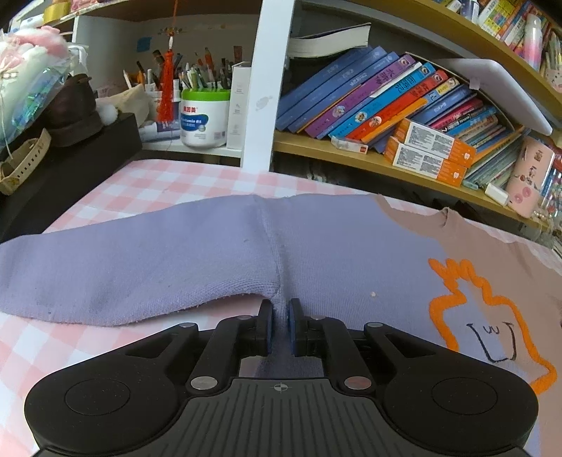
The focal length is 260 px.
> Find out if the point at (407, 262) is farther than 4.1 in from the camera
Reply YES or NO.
YES
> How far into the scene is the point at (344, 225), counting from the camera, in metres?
0.248 m
